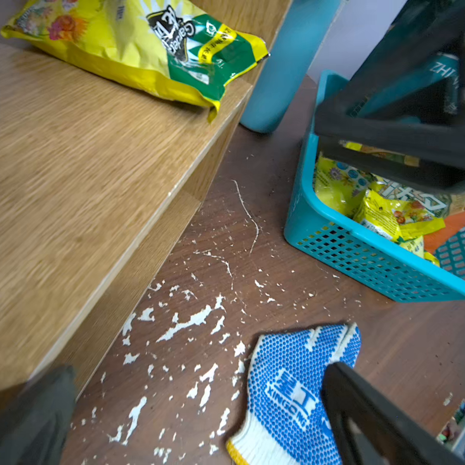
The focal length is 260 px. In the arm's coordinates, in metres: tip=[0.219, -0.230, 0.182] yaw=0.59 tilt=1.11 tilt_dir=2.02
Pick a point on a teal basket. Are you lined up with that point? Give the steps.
Teal basket: pixel (326, 235)
Spot straight below the gripper: (138, 406)
Offset right in the picture ≈ 0.195 m
Offset up in the picture ≈ 0.162 m
Picture right, in the arm's axes = (cos(yaw), sin(yaw)) = (cos(0.59), sin(0.59)) = (0.831, 0.556)
Picture up, in the arm's axes = (-sin(yaw), cos(yaw)) = (-0.556, 0.831)
Move = offset right · picture right + offset up · picture up = 0.195 · (0.831, 0.556) + 0.162 · (-0.556, 0.831) = (0.072, 0.243) m
New position = tip + move = (0.219, -0.230) + (0.072, 0.243) = (0.291, 0.013) m
Length of the move = √(0.072² + 0.243²) = 0.253 m
Lined up (within 0.02 m)? 0.253 ≥ 0.02, so no
